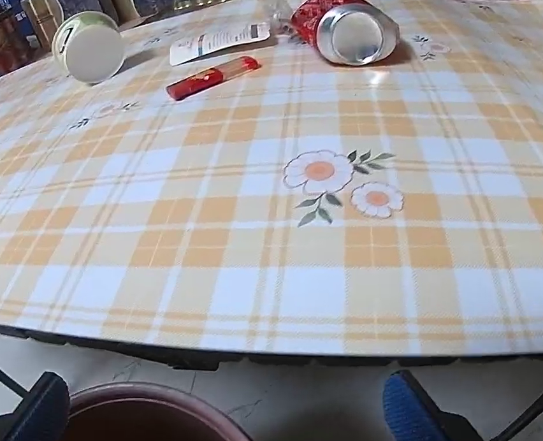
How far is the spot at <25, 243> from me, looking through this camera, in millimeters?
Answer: I'd estimate 214 mm.
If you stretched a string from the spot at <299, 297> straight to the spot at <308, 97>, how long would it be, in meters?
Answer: Around 0.176 m, point to point.
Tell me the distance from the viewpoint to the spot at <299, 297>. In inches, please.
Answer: 6.3 in from the camera.
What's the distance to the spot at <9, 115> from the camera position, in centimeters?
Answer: It's 41.3 cm away.
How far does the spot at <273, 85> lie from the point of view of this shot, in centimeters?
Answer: 30.6 cm or so.
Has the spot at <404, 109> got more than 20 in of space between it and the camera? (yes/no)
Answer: No
